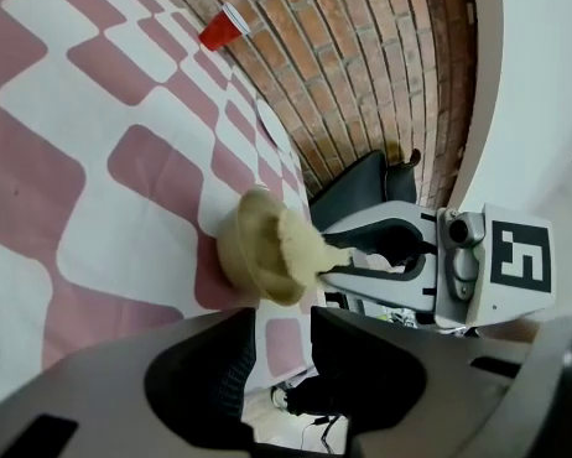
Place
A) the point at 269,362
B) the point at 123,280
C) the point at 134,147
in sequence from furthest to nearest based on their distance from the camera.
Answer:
the point at 269,362 > the point at 134,147 > the point at 123,280

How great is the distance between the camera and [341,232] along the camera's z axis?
0.554 feet

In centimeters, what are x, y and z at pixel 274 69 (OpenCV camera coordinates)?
(-3.2, -42.4, 40.4)

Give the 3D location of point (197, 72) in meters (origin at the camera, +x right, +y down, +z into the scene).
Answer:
(-0.140, -0.244, 0.223)

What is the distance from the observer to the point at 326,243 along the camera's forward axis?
17.4cm

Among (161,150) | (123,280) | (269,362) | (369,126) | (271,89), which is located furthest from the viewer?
(369,126)

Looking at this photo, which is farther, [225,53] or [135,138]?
[225,53]

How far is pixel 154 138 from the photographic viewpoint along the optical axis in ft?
0.451

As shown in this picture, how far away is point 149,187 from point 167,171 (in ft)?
0.089

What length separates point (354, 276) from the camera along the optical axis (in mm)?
150

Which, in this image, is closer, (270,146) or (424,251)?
(424,251)

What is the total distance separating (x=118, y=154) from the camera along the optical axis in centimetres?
10.5

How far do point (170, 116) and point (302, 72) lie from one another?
17.20 inches

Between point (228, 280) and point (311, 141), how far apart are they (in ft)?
1.957

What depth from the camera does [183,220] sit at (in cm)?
14.9

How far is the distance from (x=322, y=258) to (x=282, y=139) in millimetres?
437

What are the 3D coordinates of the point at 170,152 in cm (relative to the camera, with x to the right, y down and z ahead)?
(-10.9, -7.0, 15.2)

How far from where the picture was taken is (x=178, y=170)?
15.7 cm

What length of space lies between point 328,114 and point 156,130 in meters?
0.548

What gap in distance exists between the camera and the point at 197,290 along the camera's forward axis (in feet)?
0.458

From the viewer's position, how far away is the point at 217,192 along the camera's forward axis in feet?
0.648

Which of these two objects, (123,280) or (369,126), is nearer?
(123,280)

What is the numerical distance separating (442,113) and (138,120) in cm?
90.7
